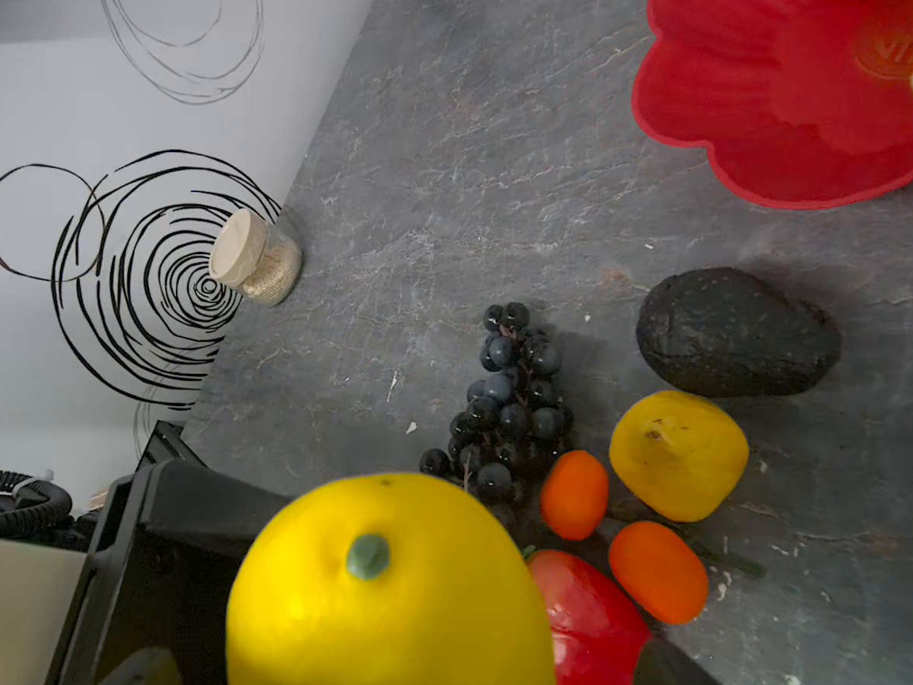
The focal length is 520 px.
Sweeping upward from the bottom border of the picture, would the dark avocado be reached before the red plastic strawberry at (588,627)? no
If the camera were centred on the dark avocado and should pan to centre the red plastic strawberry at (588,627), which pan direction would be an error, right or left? right
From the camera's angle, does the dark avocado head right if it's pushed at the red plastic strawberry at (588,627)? no
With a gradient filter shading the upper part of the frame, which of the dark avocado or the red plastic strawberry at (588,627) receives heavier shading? the dark avocado
